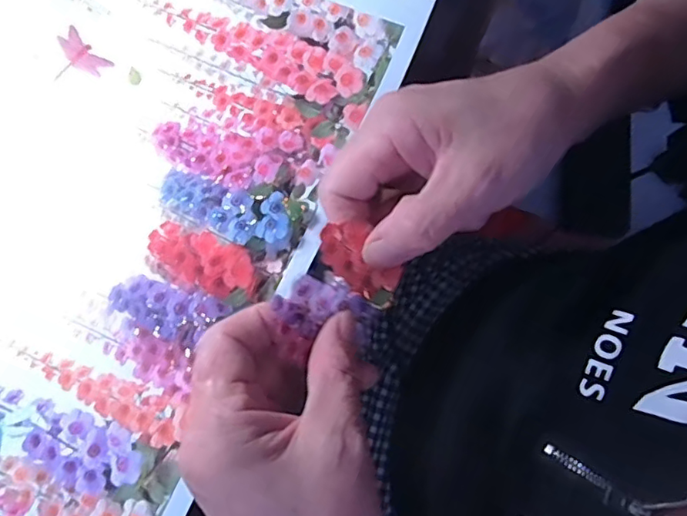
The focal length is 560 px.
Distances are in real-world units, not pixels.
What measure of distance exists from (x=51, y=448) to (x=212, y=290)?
0.360 ft

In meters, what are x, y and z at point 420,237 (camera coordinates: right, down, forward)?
(0.031, -0.008, 0.222)

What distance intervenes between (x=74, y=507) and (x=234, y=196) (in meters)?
0.173

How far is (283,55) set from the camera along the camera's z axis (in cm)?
33.4

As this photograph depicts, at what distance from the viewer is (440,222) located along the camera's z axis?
0.220 metres

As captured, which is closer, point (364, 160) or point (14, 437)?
point (364, 160)

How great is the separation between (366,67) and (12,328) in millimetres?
241

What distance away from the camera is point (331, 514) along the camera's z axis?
19.0cm

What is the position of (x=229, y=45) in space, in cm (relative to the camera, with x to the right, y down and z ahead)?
(-6.7, -12.6, 33.7)

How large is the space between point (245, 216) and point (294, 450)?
0.143 metres

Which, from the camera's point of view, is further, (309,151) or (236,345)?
(309,151)

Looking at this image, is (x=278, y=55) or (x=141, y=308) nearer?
(x=141, y=308)

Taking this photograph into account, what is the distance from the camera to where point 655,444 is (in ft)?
0.708

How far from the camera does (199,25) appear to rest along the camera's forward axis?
0.340 meters

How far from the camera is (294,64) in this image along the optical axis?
332 millimetres

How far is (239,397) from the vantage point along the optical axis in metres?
0.200

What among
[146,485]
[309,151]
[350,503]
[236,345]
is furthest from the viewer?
[309,151]

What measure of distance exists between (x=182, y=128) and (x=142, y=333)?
0.118m

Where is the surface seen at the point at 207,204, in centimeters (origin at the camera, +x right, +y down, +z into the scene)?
(-7.3, -2.9, 30.6)

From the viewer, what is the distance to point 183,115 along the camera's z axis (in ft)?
1.071

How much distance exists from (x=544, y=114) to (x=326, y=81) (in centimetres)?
14.9

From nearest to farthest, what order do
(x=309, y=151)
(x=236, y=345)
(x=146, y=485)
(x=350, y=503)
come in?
(x=350, y=503) < (x=236, y=345) < (x=146, y=485) < (x=309, y=151)

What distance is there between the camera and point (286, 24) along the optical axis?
33.8 centimetres
